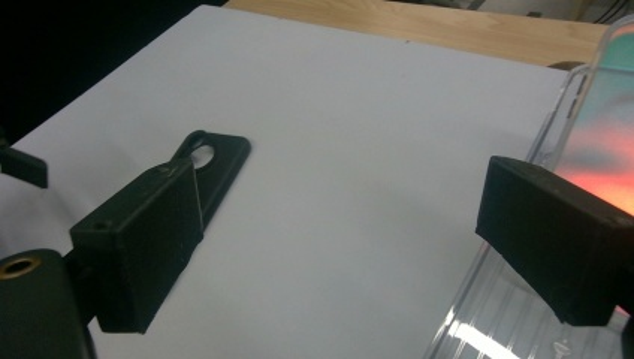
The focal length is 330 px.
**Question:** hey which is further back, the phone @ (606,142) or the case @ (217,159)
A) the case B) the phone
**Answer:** A

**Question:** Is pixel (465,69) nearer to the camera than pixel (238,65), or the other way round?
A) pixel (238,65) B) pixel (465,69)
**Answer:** B

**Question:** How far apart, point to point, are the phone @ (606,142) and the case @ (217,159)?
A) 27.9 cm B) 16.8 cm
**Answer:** A

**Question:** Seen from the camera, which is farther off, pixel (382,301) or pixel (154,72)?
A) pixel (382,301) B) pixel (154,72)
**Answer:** B

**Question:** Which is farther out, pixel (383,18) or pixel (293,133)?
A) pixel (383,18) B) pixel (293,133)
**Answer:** A

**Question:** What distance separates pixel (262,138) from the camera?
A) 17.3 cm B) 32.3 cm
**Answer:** B

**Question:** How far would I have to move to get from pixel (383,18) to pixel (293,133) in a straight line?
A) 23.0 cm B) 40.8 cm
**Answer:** A

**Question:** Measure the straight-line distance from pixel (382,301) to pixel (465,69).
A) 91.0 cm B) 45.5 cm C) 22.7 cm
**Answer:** C

